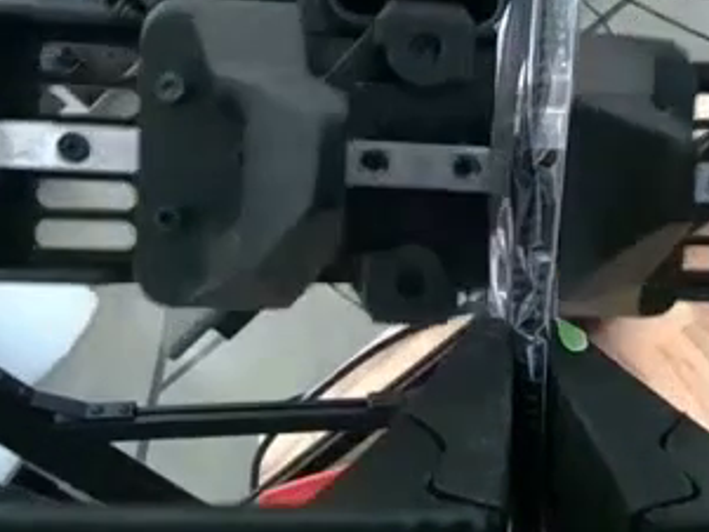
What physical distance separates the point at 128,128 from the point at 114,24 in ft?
0.08

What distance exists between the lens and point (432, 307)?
17.2cm

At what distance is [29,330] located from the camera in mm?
4542

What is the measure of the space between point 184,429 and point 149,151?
52.8cm

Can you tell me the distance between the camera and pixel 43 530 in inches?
1.49

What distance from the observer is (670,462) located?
0.06 metres

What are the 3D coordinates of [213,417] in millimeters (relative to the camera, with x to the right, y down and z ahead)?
(-112, 123, 650)

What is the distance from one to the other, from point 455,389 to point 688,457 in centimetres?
2.5

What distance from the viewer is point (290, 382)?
8.773ft

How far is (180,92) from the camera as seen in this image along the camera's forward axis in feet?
0.49

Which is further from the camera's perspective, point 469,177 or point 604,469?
point 469,177

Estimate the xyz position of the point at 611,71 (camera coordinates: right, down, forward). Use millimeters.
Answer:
(52, -40, 149)

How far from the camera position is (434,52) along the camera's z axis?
0.17 metres

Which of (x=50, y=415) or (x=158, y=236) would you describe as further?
(x=50, y=415)

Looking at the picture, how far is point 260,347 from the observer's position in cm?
302.8

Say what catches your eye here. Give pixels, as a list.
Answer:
- thin clear crinkled film packet [528, 147]

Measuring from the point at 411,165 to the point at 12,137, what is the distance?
0.08m

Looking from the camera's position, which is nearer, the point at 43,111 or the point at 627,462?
the point at 627,462
